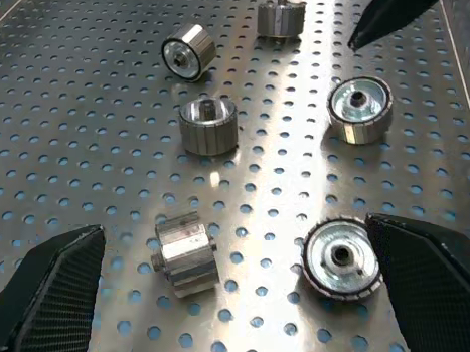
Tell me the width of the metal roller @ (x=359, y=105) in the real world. ~3.6 centimetres
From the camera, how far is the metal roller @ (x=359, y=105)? ~24.9 centimetres
